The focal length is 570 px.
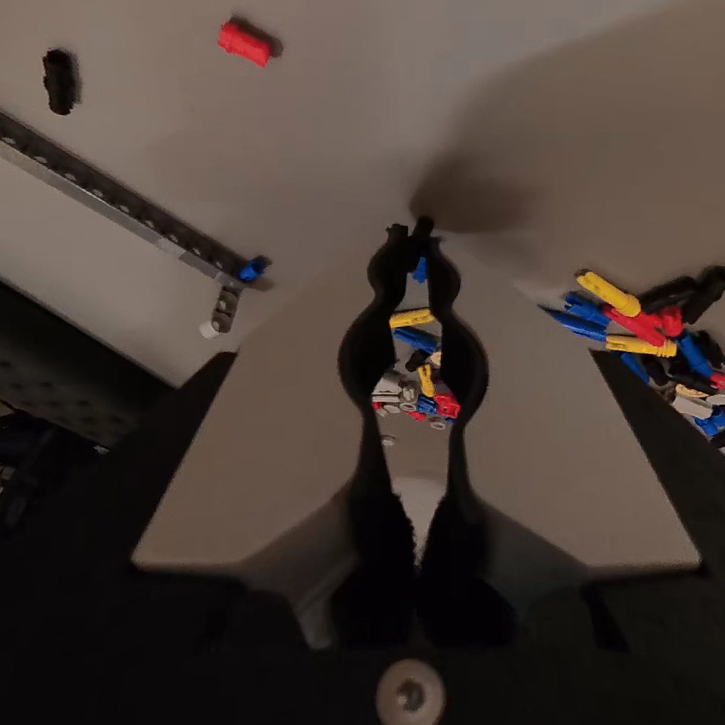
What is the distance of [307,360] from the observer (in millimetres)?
96

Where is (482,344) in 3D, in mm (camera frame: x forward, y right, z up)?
(95, 21, 4)

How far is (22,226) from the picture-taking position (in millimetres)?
209

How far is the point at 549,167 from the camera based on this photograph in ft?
0.405

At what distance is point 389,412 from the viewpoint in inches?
11.04

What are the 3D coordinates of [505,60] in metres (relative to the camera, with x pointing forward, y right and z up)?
(0.103, 0.028, 0.059)

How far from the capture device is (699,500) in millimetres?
69

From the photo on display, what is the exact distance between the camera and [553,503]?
2.78 inches

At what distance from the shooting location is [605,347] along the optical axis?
0.604 ft

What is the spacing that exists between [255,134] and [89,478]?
0.093 metres

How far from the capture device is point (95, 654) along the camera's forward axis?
63 mm

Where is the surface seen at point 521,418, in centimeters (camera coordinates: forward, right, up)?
(8.2, 2.4, -0.7)

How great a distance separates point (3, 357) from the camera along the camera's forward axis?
0.911 feet
